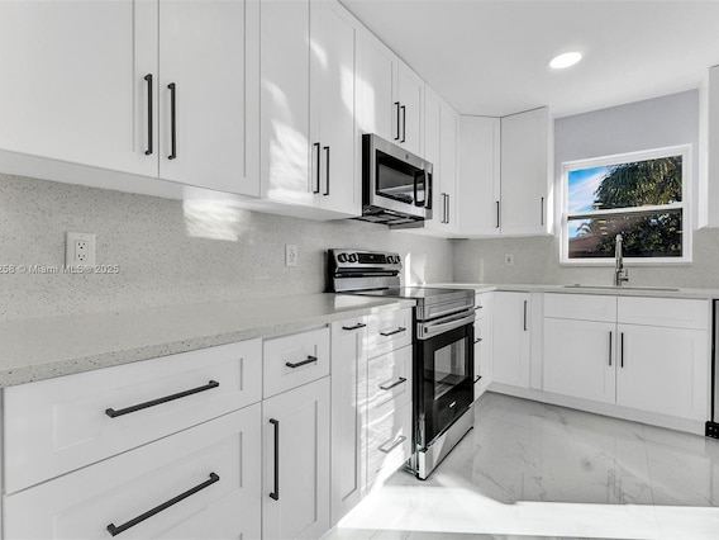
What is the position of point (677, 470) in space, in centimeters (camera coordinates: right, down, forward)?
(173, 109, 202)

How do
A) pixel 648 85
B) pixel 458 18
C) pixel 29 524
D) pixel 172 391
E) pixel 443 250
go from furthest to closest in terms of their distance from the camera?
pixel 443 250, pixel 648 85, pixel 458 18, pixel 172 391, pixel 29 524

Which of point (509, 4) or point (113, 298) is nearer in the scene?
point (113, 298)

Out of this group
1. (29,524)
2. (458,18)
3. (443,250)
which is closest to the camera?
(29,524)

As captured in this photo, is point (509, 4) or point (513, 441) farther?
point (513, 441)

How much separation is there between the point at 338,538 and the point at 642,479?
1.61 meters

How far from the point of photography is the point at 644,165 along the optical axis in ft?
10.2

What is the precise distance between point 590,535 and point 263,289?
5.80ft

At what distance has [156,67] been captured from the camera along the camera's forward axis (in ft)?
3.68

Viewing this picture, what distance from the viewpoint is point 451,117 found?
3159 millimetres

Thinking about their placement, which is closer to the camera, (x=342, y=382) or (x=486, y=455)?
(x=342, y=382)

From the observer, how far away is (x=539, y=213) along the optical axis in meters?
3.18

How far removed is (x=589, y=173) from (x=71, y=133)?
3716mm

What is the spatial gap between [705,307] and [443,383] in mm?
1810

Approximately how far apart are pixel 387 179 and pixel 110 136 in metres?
1.46

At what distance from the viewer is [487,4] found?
193 cm

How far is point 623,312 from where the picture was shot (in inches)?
104

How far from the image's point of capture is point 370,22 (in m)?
2.06

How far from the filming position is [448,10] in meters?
1.97

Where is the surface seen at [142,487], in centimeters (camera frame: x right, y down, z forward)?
(-48, 48, 83)

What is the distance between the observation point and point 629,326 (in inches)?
103

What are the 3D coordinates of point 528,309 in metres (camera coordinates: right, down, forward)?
(1.37, 0.32, 3.02)

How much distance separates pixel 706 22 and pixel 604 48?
1.58ft
